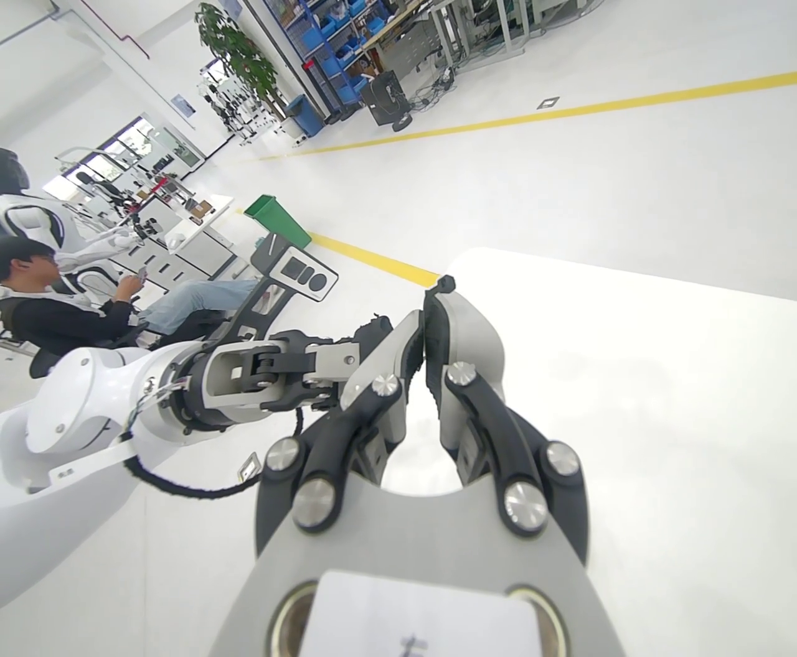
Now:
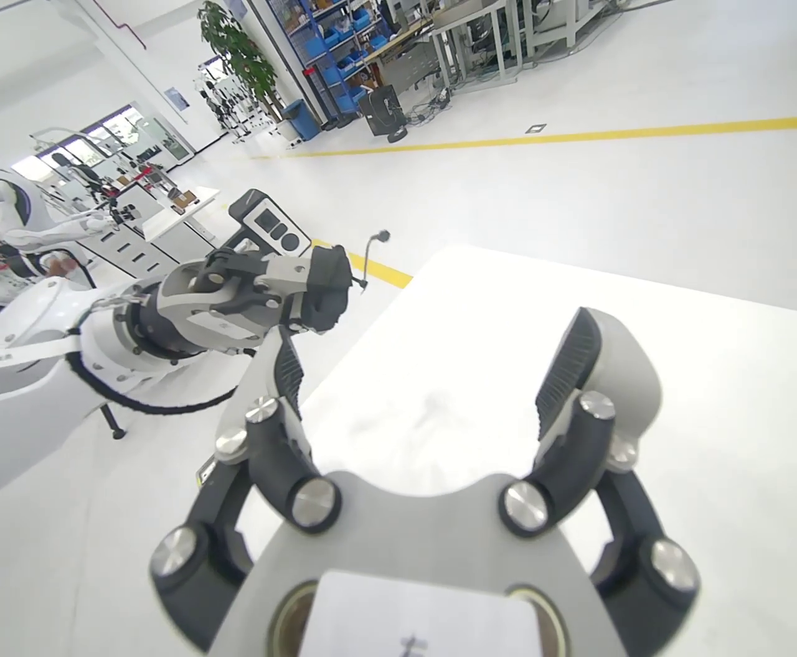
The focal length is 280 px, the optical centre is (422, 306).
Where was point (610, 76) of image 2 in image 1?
[627, 37]
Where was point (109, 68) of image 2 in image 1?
[116, 82]
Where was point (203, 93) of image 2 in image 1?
[207, 98]
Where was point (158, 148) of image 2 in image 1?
[170, 157]
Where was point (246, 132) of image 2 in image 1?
[252, 133]
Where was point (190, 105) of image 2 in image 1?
[196, 111]
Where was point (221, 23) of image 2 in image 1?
[219, 25]
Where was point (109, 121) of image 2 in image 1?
[123, 134]
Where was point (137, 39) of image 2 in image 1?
[141, 49]
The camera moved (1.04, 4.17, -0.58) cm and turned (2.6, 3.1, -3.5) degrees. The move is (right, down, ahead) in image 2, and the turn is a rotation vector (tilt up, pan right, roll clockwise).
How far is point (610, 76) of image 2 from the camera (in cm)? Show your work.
In image 1: (627, 37)
Lens distortion: small
With the camera's turn undone = (627, 37) rotated by (-2.6, -3.1, 3.5) degrees = (611, 81)
Disparity in y = 81 - 76 = 5 px, too small to triangulate
Depth by eye ≈ 223.9 cm
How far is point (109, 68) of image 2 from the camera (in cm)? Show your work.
In image 1: (116, 82)
Lens distortion: small
With the camera's turn undone = (116, 82) rotated by (-2.6, -3.1, 3.5) degrees = (108, 71)
Disparity in y = 71 - 68 = 3 px, too small to triangulate
Depth by eye ≈ 460.6 cm
